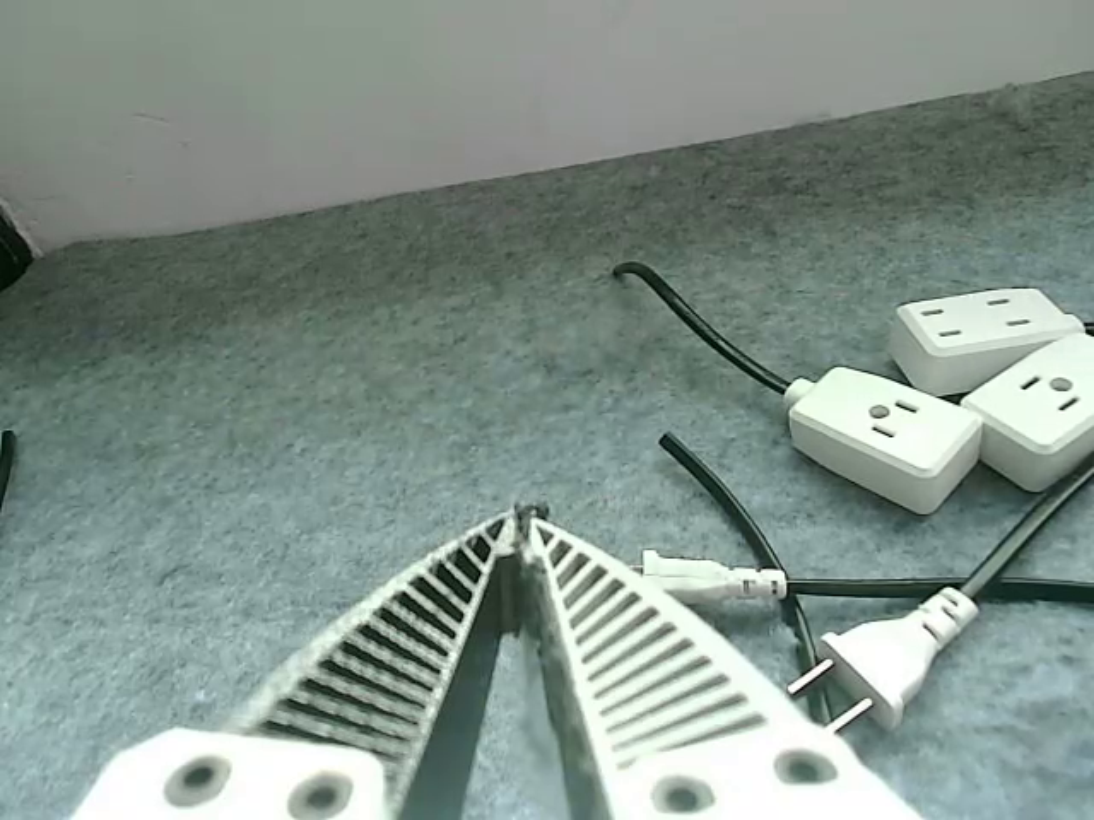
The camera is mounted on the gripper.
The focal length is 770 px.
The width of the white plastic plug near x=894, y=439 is 3cm.
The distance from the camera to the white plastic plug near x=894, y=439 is 22cm.
